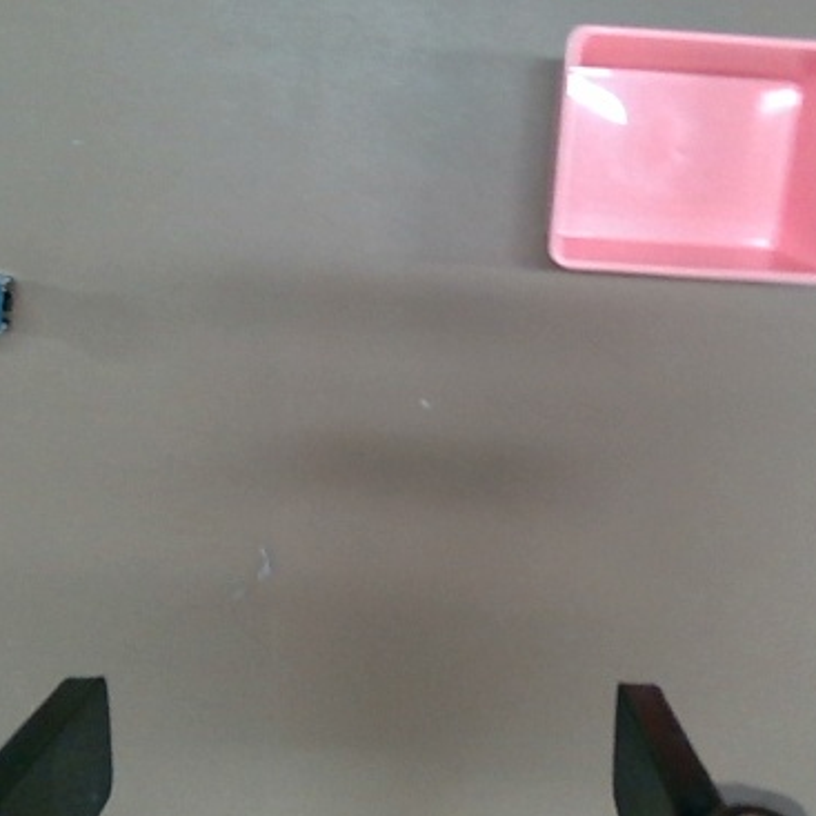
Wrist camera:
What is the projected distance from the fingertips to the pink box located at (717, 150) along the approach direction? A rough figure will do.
32 cm
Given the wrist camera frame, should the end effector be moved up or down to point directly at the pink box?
Up
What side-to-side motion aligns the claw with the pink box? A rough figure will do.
17 cm right
